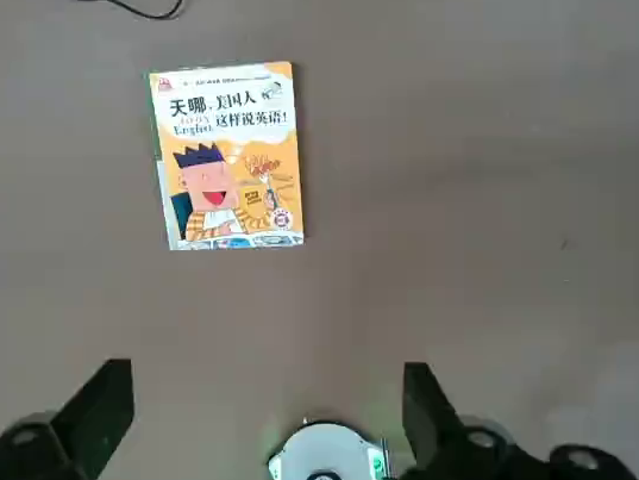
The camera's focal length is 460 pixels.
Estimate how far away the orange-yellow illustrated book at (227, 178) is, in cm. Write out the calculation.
Physical span ≈ 23.1 cm
Endpoints: (220, 67), (233, 248)
Span in pixels = √((233 - 220)² + (248 - 67)²) = 181 px
Distance = focal length × physical span / span in pixels = 460 × 23.1 / 181 = 58.7 cm
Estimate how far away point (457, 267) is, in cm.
65.5
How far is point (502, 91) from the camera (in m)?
0.580
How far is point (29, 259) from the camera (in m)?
0.660
